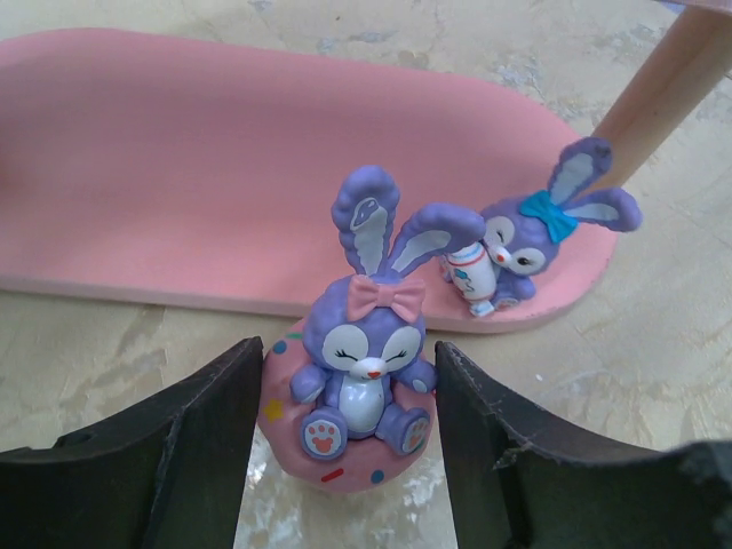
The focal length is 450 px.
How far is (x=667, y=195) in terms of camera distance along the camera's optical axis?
30.9cm

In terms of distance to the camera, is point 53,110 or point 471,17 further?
point 471,17

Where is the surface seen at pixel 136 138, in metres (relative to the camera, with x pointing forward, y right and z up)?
(0.239, -0.128, 0.075)

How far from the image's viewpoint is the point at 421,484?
0.662 feet

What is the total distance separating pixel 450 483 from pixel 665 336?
0.197 meters

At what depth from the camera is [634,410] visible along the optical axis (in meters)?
0.231

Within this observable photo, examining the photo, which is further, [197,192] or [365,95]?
[365,95]

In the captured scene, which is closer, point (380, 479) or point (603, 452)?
point (603, 452)

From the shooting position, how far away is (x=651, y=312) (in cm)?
26.1

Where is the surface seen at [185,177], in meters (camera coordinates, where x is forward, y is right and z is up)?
(0.231, -0.098, 0.052)

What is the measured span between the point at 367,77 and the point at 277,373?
21.8 cm

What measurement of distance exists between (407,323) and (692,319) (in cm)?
22.7

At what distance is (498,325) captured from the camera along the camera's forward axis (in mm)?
219

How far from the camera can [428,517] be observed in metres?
0.196

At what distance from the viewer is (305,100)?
0.268 metres

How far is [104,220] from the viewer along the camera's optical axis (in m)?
0.214

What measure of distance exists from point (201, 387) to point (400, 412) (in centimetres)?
6.1

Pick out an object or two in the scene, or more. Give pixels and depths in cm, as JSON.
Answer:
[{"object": "pink shelf", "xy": [173, 173], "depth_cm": 23.1}, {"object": "pink donut", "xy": [332, 472], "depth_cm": 13.7}]
